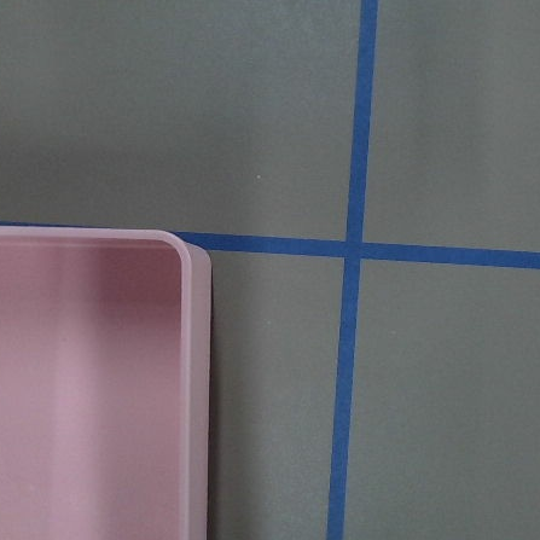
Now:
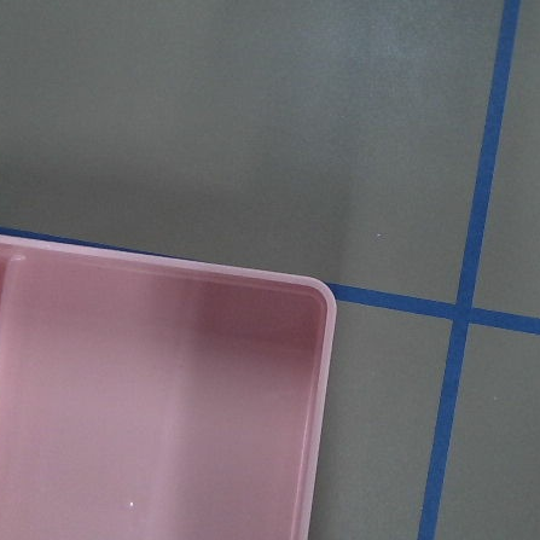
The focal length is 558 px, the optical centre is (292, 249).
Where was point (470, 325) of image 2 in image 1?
[362, 261]
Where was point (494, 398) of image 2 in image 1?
[393, 331]
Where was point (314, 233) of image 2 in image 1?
[191, 182]
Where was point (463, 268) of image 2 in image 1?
[350, 203]
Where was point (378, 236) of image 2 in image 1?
[259, 178]
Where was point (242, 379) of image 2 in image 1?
[132, 345]
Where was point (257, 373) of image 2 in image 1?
[148, 337]
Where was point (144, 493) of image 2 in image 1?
[44, 475]
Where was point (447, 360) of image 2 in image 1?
[342, 299]
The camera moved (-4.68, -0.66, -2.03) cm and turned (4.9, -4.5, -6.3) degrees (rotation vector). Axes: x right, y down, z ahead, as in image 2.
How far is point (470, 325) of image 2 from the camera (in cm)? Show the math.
Same point in image 1: (362, 261)
Lens distortion: small
Without the rotation = (362, 261) rotated by (-4.9, 4.5, 6.3) degrees = (403, 320)
Parallax in x = 403 - 470 = -67 px
Pixels from centre = 403 - 292 = 111 px
Depth = (focal length · move right - pixels from centre · move ahead) / parallax = (558 · (-4.68) - 111 · (-2.03)) / (-67) = (-2611.44 - (-225.33)) / (-67) = -2386.11 / (-67) = 35.6 cm
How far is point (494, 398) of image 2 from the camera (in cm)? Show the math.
Same point in image 1: (393, 331)
Lens distortion: small
Without the rotation = (393, 331) rotated by (-4.9, 4.5, 6.3) degrees = (428, 396)
Parallax in x = 428 - 494 = -66 px
Pixels from centre = 428 - 292 = 136 px
Depth = (focal length · move right - pixels from centre · move ahead) / parallax = (558 · (-4.68) - 136 · (-2.03)) / (-66) = (-2611.44 - (-276.08)) / (-66) = -2335.36 / (-66) = 35.4 cm
